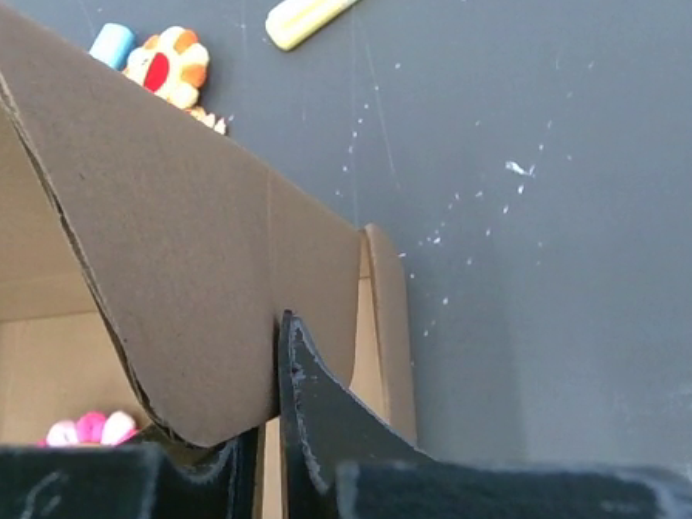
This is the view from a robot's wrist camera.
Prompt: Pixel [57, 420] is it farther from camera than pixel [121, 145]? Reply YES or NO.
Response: YES

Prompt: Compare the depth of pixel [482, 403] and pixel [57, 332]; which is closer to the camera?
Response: It's pixel [482, 403].

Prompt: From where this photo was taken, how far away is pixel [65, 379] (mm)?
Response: Its depth is about 318 mm.

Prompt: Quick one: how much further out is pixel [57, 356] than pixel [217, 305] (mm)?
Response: The gap is 216 mm.

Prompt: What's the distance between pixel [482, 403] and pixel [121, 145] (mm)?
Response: Roughly 206 mm in a straight line.

